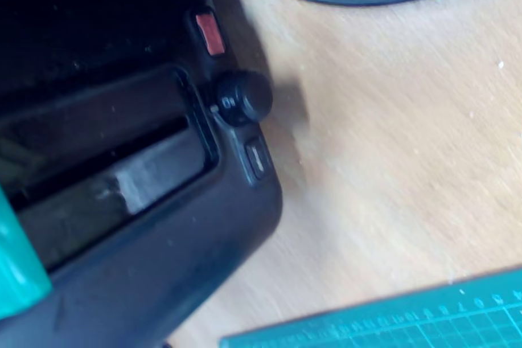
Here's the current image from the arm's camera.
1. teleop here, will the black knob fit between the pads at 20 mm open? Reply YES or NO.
NO
